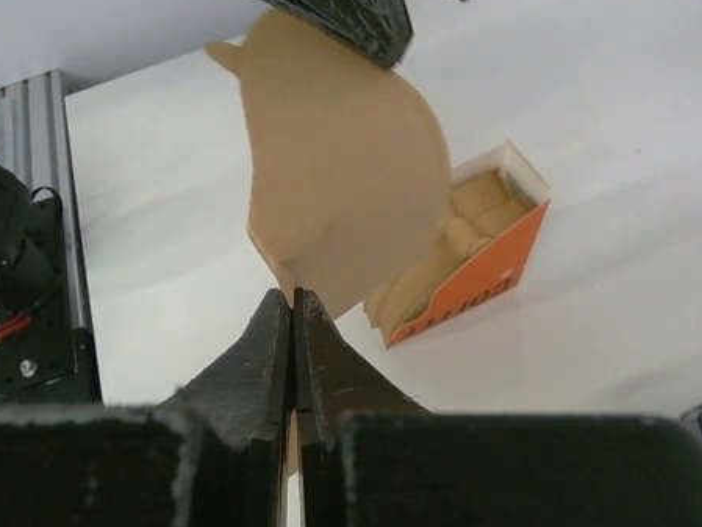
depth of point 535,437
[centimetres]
3.4 cm.

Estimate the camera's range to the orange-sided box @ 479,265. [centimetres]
43.1 cm.

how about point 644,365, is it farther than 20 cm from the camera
Yes.

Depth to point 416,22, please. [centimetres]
69.3 cm.

